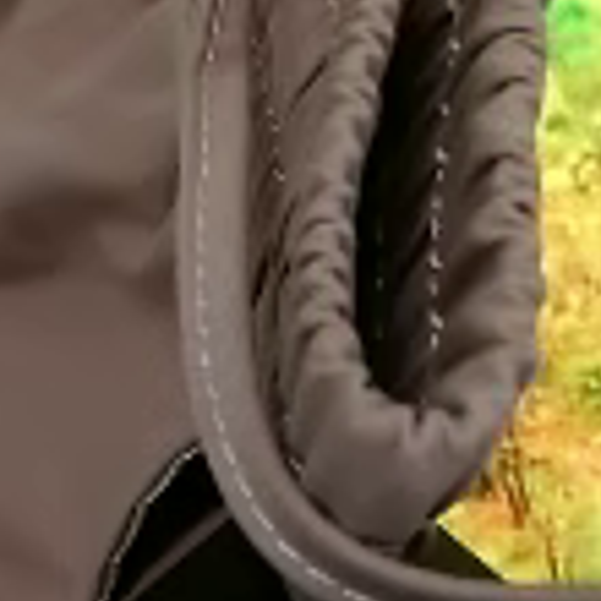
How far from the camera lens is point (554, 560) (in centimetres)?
31.0

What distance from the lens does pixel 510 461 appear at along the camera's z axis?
0.311 metres

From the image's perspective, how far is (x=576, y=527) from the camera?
1.013 feet

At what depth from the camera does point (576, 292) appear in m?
0.306

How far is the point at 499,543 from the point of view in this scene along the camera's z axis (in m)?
0.312

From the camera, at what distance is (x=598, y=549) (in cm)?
30.8

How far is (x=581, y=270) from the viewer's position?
12.02 inches

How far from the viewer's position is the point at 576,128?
30.5cm

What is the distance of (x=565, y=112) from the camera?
0.306m
